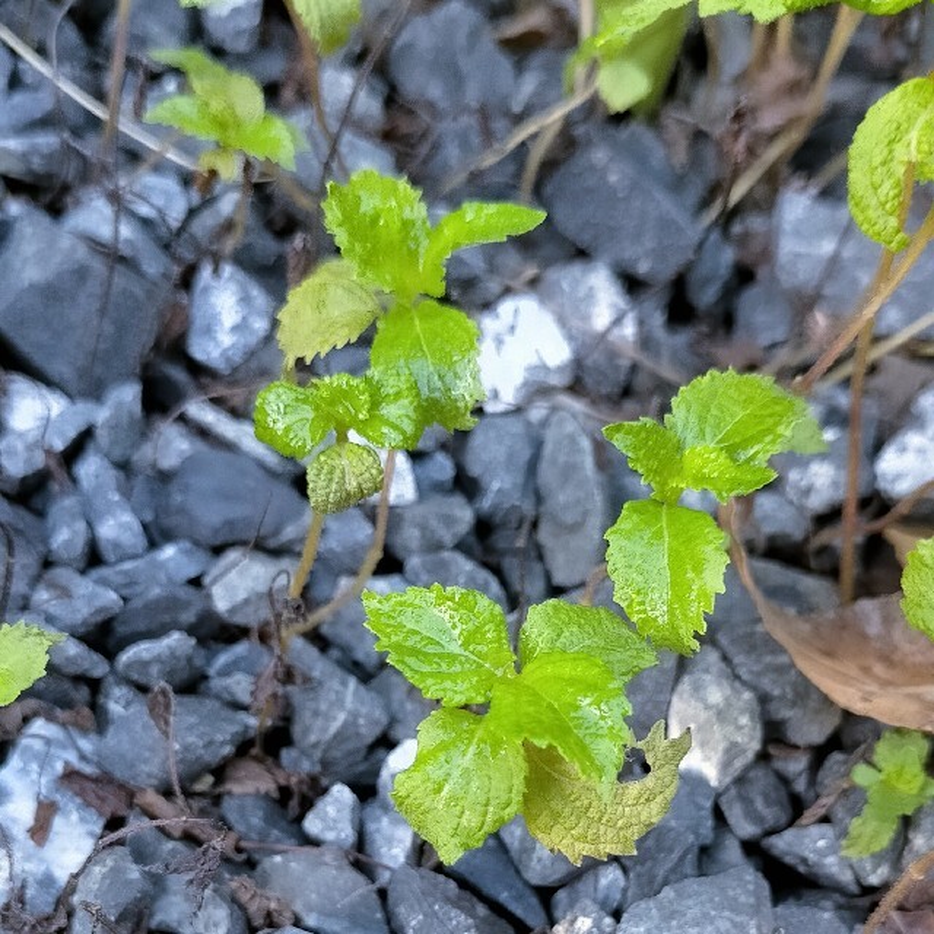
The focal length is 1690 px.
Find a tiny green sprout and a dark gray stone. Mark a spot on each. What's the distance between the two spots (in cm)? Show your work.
Tiny green sprout: at (521, 724), depth ≈ 32.8 cm
Dark gray stone: at (571, 502), depth ≈ 43.2 cm
Offset across the image ≈ 4.4 cm
Depth offset = 43.2 - 32.8 = 10.4 cm
Straight-line distance = √(offset across the image² + depth offset²) = √(4.4² + 10.4²) = 11.3 cm
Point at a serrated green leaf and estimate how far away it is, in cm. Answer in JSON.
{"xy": [590, 806], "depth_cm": 34.9}
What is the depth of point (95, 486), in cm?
42.0
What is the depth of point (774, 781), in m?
0.40
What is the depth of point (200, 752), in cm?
38.4
